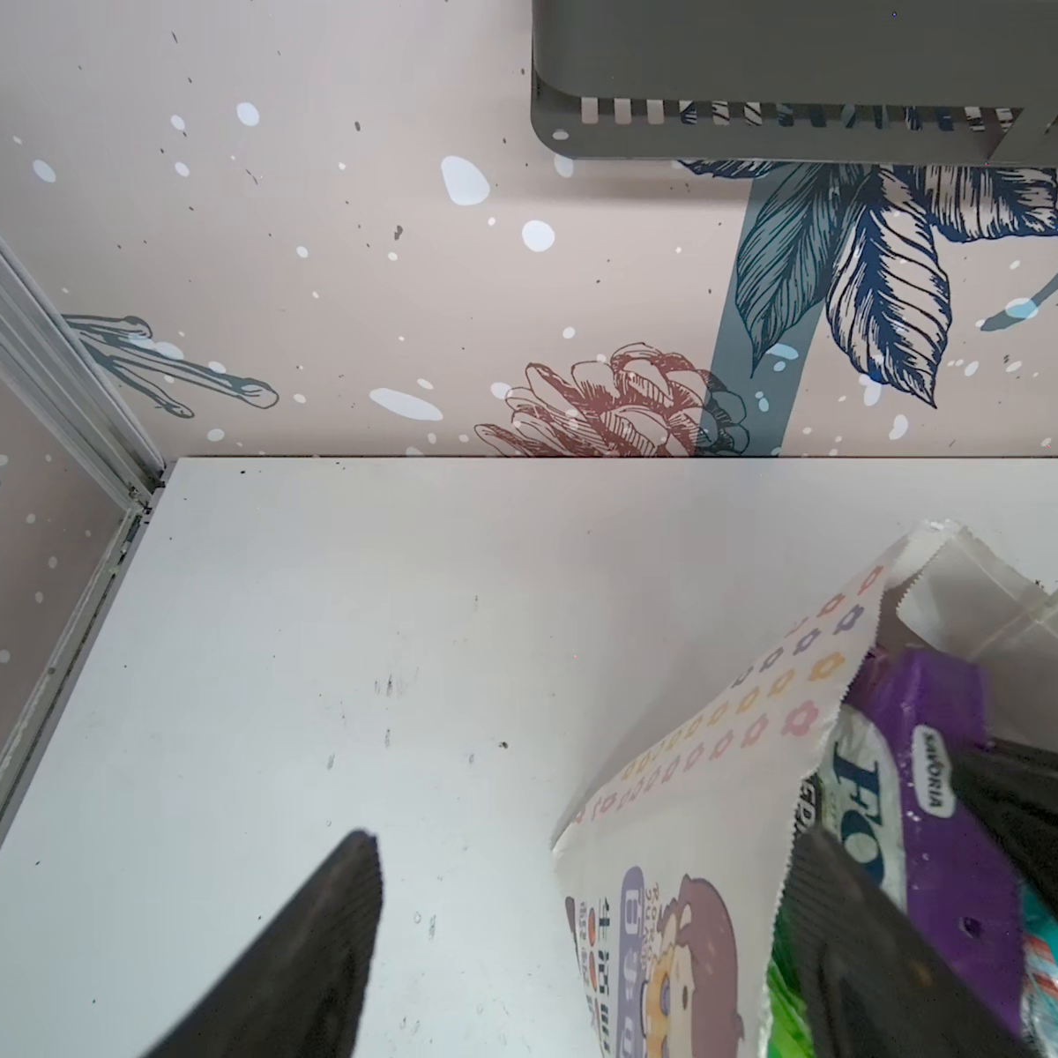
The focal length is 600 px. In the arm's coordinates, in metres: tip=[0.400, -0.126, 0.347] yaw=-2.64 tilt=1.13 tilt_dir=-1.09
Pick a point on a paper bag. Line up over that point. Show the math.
Paper bag: at (676, 901)
Spot straight below the gripper: (552, 972)
Error right in the image ≈ 0.036 m
Error up in the image ≈ 0.007 m
Image right, in the arm's axes = (cos(yaw), sin(yaw)) = (cos(-2.64), sin(-2.64)) = (-0.877, -0.481)
Image up, in the arm's axes = (-sin(yaw), cos(yaw)) = (0.481, -0.877)
Move = error right × image right + error up × image up = 0.036 × (-0.877, -0.481) + 0.007 × (0.481, -0.877) = (-0.028, -0.023) m
Goal = tip + move = (0.400, -0.126) + (-0.028, -0.023) = (0.372, -0.149) m
Distance to move = √((-0.028)² + (-0.023)²) = 0.036 m
Lined up before the move (within 0.02 m)? 0.036 ≥ 0.02, so no
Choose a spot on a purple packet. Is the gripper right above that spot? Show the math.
Purple packet: at (905, 828)
Spot straight below the gripper: (552, 972)
Error right in the image ≈ 0.086 m
Error up in the image ≈ 0.015 m
Image right, in the arm's axes = (cos(yaw), sin(yaw)) = (cos(-2.64), sin(-2.64)) = (-0.877, -0.481)
Image up, in the arm's axes = (-sin(yaw), cos(yaw)) = (0.481, -0.877)
Move = error right × image right + error up × image up = 0.086 × (-0.877, -0.481) + 0.015 × (0.481, -0.877) = (-0.068, -0.055) m
Goal = tip + move = (0.400, -0.126) + (-0.068, -0.055) = (0.332, -0.181) m
Distance to move = √((-0.068)² + (-0.055)²) = 0.087 m
Lined up (within 0.02 m)? 0.087 ≥ 0.02, so no
